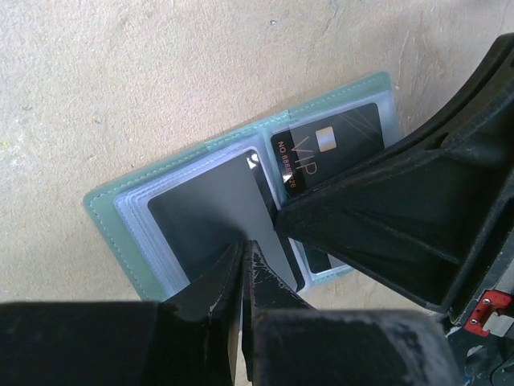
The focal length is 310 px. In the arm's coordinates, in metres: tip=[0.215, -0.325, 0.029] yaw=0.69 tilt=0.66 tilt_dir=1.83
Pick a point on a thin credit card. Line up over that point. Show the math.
Thin credit card: at (315, 150)
Going straight down, the gripper lands at: (236, 237)
Gap right in the image: about 0.041 m
Gap up in the image: about 0.044 m
Image right, in the arm's axes = (cos(yaw), sin(yaw)) = (cos(0.69), sin(0.69)) = (0.771, 0.637)
Image up, in the arm's axes = (-sin(yaw), cos(yaw)) = (-0.637, 0.771)
Move = gap right * image right + gap up * image up = 0.041 * (0.771, 0.637) + 0.044 * (-0.637, 0.771) = (0.004, 0.060) m
Goal = tip + move = (0.215, -0.325) + (0.004, 0.060) = (0.219, -0.265) m
Length of the move = sqrt(0.004^2 + 0.060^2) = 0.060 m
Lined up before the move (within 0.02 m)? 0.060 >= 0.02, so no
